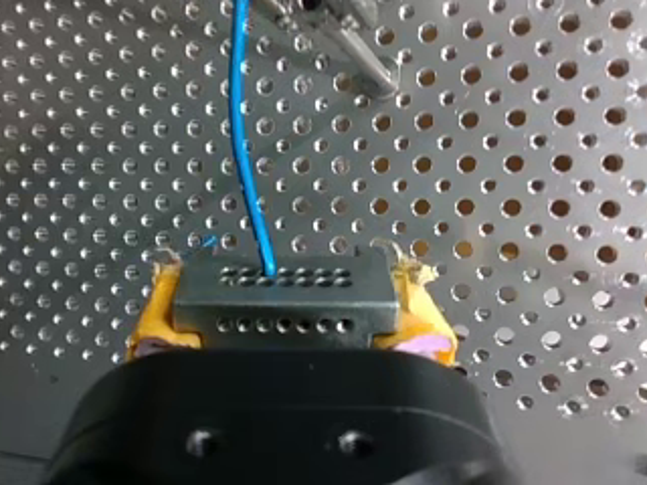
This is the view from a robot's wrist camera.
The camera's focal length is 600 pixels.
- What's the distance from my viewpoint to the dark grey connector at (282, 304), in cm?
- 11.3 cm.
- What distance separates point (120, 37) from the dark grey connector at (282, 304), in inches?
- 10.5 in.
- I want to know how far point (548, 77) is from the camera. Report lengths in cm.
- 27.5 cm.
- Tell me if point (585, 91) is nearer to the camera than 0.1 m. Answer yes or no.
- No.
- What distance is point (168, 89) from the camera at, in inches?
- 12.6 in.
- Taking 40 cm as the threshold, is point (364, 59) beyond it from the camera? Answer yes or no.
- No.
